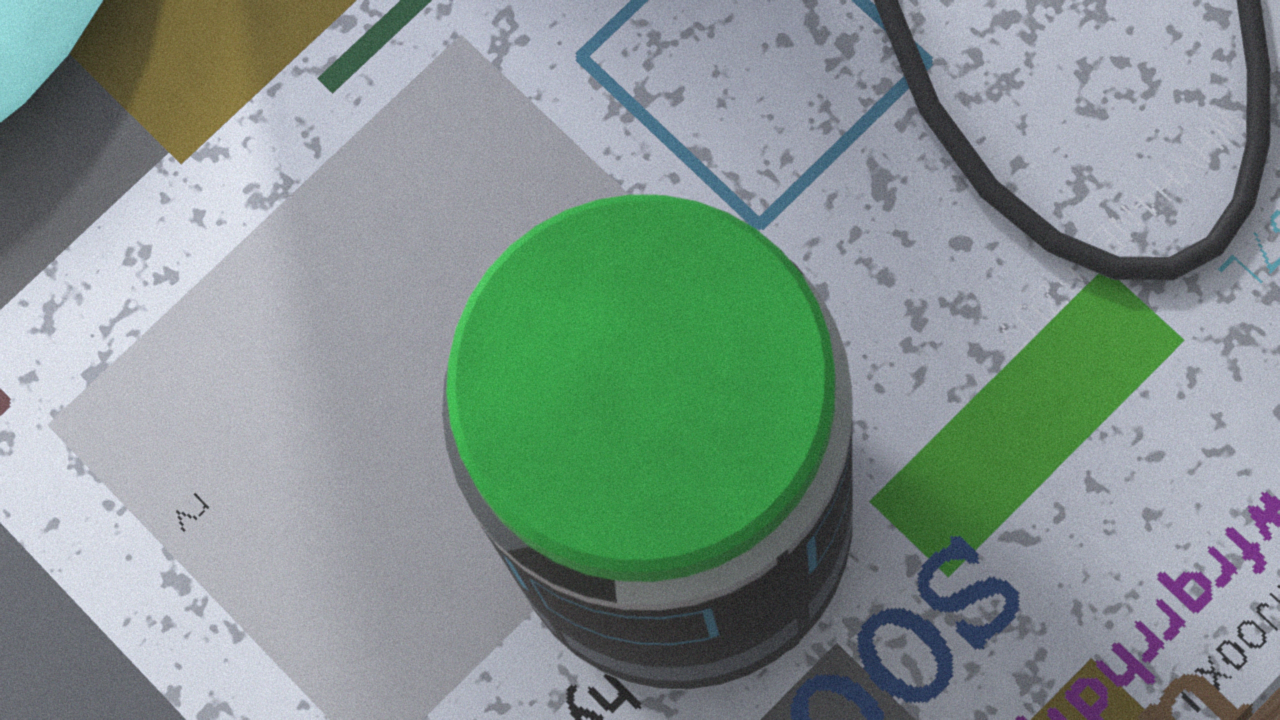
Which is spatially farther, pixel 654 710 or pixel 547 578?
pixel 654 710

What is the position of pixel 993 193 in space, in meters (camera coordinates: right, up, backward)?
(0.087, 0.041, -0.731)

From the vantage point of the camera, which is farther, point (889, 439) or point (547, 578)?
point (889, 439)

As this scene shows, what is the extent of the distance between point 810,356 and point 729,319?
18 mm

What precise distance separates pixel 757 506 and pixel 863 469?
0.505 feet

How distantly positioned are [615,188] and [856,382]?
7.8 cm

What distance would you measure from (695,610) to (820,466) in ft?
0.132

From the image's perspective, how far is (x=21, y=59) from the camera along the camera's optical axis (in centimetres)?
74.8

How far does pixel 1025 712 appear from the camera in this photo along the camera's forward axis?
27.74 inches

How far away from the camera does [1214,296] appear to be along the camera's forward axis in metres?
0.727

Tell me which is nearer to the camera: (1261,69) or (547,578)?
(547,578)

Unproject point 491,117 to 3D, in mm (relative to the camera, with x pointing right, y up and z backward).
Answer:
(-38, 61, -751)

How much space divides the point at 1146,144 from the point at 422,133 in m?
0.182

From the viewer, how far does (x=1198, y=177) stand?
734 millimetres

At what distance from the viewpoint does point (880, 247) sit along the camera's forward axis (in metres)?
0.736

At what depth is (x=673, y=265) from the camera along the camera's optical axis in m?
0.585

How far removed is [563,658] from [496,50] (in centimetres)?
15.7

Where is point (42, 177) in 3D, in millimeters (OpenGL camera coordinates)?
(-152, 47, -756)

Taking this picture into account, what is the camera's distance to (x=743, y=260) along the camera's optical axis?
58.4 cm

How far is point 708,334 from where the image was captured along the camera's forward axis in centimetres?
58.1

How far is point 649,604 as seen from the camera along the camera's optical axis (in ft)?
1.930
